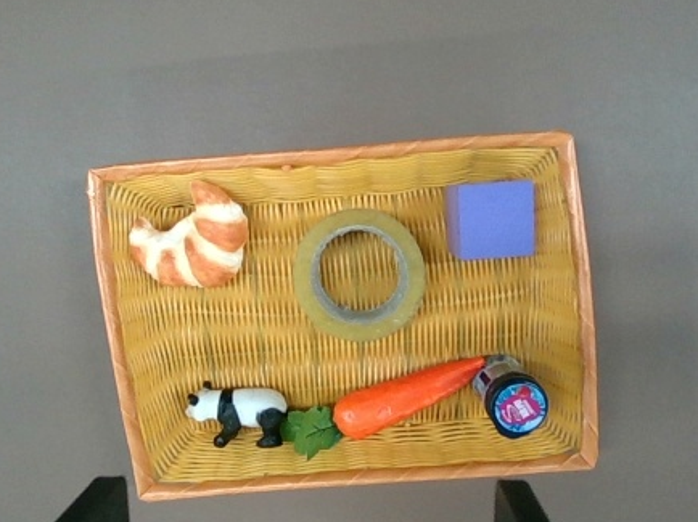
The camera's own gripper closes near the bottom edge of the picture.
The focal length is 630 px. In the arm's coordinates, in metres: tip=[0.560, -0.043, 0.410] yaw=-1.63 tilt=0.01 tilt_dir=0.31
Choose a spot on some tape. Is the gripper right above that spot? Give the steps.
Tape: at (340, 322)
Going straight down, the gripper lands at: (341, 322)
Gap right in the picture ≈ -0.002 m
Gap up in the picture ≈ 0.001 m
Picture right, in the arm's axes = (cos(yaw), sin(yaw)) = (cos(-1.63), sin(-1.63)) = (-0.059, -0.998)
Picture up, in the arm's axes = (-sin(yaw), cos(yaw)) = (0.998, -0.059)
Move = gap right * picture right + gap up * picture up = -0.002 * (-0.059, -0.998) + 0.001 * (0.998, -0.059) = (0.001, 0.002) m
Goal = tip + move = (0.560, -0.043) + (0.001, 0.002) = (0.561, -0.041) m
Length of the move = sqrt(0.001^2 + 0.002^2) = 0.002 m
Lined up (within 0.02 m)? 0.002 < 0.02, so yes
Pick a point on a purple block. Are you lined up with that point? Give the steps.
Purple block: at (491, 217)
Going straight down, the gripper lands at: (341, 322)
Gap right in the picture ≈ 0.122 m
Gap up in the picture ≈ 0.085 m
Picture right, in the arm's axes = (cos(yaw), sin(yaw)) = (cos(-1.63), sin(-1.63)) = (-0.059, -0.998)
Picture up, in the arm's axes = (-sin(yaw), cos(yaw)) = (0.998, -0.059)
Move = gap right * picture right + gap up * picture up = 0.122 * (-0.059, -0.998) + 0.085 * (0.998, -0.059) = (0.078, -0.127) m
Goal = tip + move = (0.560, -0.043) + (0.078, -0.127) = (0.638, -0.170) m
Length of the move = sqrt(0.078^2 + (-0.127)^2) = 0.149 m
Lined up (within 0.02 m)? 0.149 >= 0.02, so no
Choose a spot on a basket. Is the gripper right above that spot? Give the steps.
Basket: at (240, 334)
Going straight down, the gripper lands at: (341, 322)
Gap right in the picture ≈ -0.095 m
Gap up in the picture ≈ -0.016 m
Picture right, in the arm's axes = (cos(yaw), sin(yaw)) = (cos(-1.63), sin(-1.63)) = (-0.059, -0.998)
Picture up, in the arm's axes = (-sin(yaw), cos(yaw)) = (0.998, -0.059)
Move = gap right * picture right + gap up * picture up = -0.095 * (-0.059, -0.998) + (-0.016) * (0.998, -0.059) = (-0.010, 0.096) m
Goal = tip + move = (0.560, -0.043) + (-0.010, 0.096) = (0.550, 0.053) m
Length of the move = sqrt((-0.010)^2 + 0.096^2) = 0.097 m
Lined up (within 0.02 m)? 0.097 >= 0.02, so no
